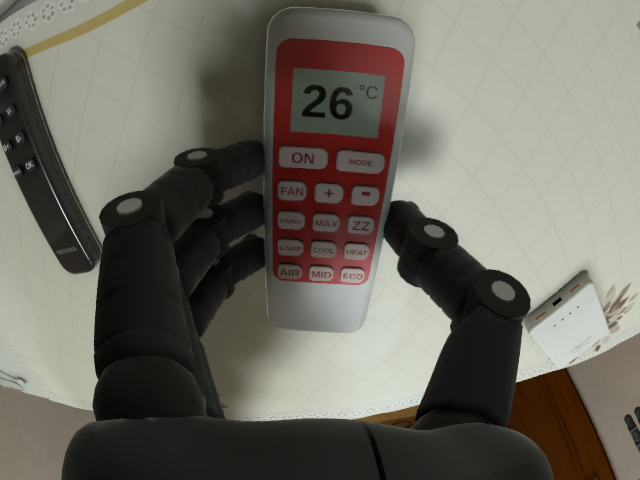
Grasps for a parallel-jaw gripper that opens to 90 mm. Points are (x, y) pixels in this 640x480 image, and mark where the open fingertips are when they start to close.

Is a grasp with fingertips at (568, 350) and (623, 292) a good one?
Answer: No

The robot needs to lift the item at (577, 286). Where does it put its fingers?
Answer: [[534, 350], [603, 296]]

